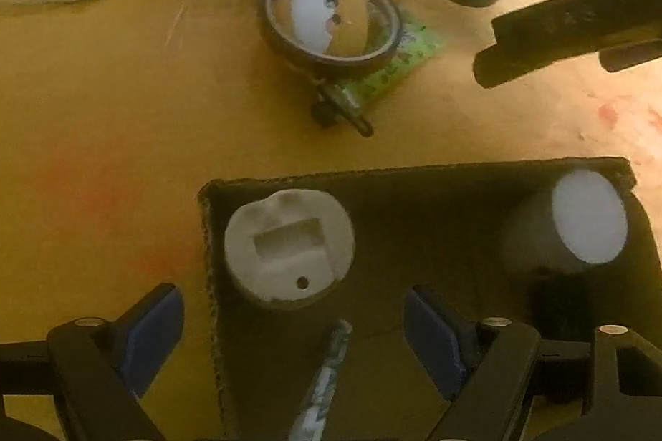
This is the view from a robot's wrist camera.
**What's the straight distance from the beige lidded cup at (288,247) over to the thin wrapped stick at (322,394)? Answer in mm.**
approx. 67 mm

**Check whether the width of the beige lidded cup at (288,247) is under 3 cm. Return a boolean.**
false

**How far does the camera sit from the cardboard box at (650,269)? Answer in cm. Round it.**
approx. 24 cm

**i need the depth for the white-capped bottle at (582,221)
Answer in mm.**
approx. 243 mm

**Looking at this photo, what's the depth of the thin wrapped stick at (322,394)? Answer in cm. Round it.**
approx. 21 cm

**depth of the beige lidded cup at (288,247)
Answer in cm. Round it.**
approx. 20 cm

